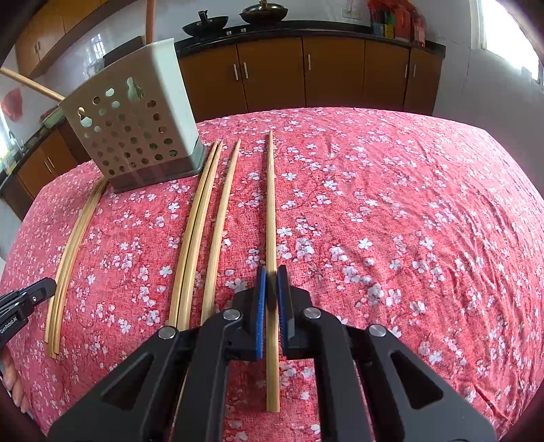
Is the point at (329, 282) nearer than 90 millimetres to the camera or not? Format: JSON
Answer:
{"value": false}
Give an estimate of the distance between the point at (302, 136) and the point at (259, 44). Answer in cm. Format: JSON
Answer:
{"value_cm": 109.9}
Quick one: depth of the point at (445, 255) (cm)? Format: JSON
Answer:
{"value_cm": 12.0}
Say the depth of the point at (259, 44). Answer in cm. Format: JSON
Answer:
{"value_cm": 86.7}
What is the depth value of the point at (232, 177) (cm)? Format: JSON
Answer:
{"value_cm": 19.3}
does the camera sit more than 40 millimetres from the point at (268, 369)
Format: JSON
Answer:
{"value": true}
